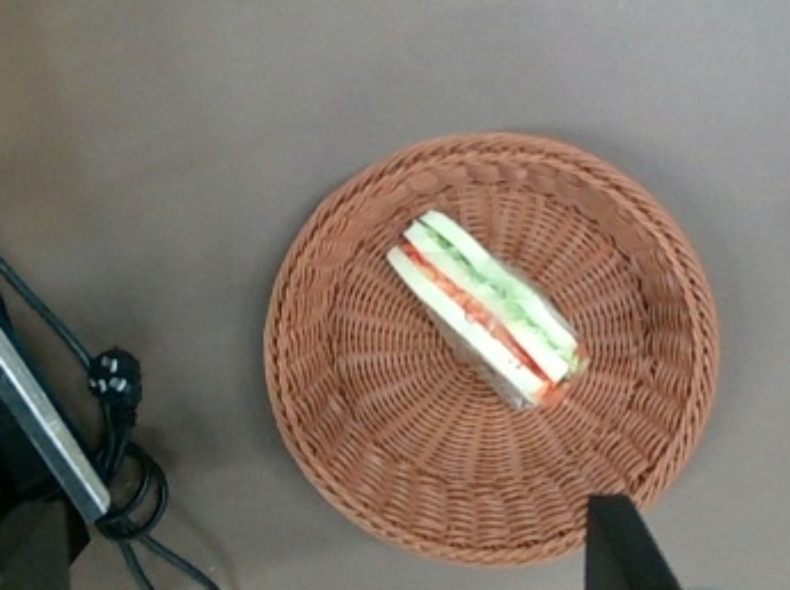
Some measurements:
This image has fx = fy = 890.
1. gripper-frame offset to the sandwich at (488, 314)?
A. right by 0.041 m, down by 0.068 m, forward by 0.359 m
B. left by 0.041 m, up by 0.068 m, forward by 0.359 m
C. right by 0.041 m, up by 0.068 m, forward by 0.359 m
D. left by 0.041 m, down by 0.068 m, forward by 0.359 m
A
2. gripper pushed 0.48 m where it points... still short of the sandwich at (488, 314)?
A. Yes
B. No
B
